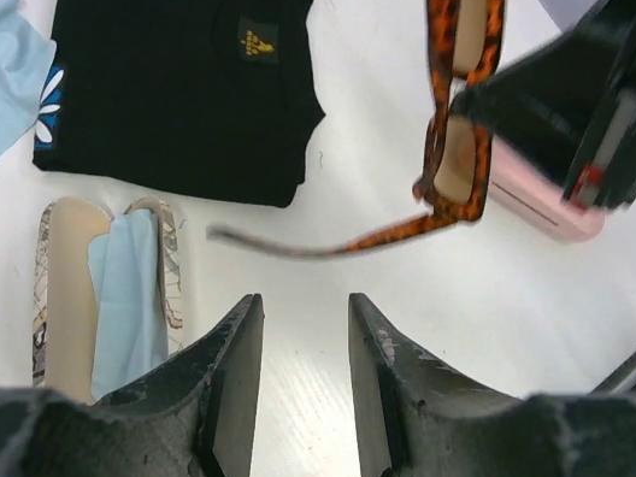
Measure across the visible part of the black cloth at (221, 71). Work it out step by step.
Real size ≈ 20.9 cm
Endpoints: (58, 47), (312, 85)
Size in the image = √((312 − 58)² + (85 − 47)²) = 257 px
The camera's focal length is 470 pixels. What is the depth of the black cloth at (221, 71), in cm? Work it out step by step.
Depth = focal length × real size ÷ size in the image = 470 × 20.9 ÷ 257 = 38.2 cm
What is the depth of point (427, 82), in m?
0.480
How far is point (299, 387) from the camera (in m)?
0.361
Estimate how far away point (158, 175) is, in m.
0.364
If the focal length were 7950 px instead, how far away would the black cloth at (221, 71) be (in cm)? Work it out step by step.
Depth = focal length × real size ÷ size in the image = 7950 × 20.9 ÷ 257 = 646.5 cm
